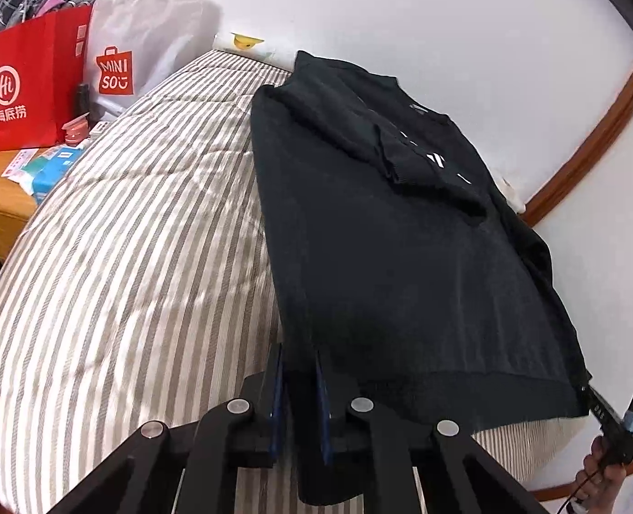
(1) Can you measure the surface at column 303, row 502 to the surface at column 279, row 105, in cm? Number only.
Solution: 31.7
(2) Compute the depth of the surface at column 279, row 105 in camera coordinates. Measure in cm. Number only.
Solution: 25.7
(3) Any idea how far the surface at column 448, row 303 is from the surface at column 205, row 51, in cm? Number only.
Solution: 58.0
